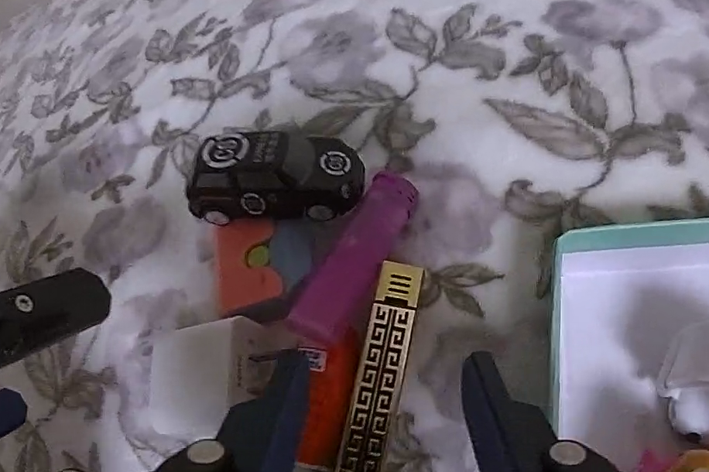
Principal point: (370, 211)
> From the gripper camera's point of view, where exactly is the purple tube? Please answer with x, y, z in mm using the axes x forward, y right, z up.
(159, -14, -16)
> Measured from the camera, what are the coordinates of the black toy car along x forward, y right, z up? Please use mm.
(174, -38, 23)
